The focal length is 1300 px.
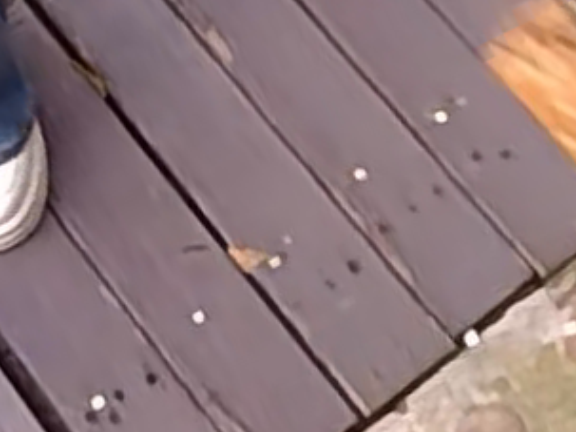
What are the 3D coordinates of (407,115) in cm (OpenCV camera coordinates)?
(9.7, -8.2, 106.1)

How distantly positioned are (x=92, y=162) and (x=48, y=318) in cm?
13.0

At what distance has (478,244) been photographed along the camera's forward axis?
1.022 m

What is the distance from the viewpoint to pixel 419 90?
1071mm

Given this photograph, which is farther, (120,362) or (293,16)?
(293,16)

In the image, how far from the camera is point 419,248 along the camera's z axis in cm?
101.8

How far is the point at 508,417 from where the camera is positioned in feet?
3.185

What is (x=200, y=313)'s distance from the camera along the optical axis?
39.02 inches

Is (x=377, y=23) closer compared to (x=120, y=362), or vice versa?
(x=120, y=362)

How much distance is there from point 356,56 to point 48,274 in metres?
0.309

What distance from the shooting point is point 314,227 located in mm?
1014

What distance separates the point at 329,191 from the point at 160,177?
134mm

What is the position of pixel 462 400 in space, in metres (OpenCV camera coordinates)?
(0.129, 0.137, 0.975)

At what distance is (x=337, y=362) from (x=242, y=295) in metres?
0.088

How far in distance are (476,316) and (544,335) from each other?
0.052 meters

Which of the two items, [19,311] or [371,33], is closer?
[19,311]

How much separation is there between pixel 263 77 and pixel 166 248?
0.164 m

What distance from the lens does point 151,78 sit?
1.049 metres

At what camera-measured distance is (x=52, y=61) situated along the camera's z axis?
105.7 centimetres

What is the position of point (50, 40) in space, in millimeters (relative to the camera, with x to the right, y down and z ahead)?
(-195, -143, 1061)

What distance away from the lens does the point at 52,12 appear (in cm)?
106.8
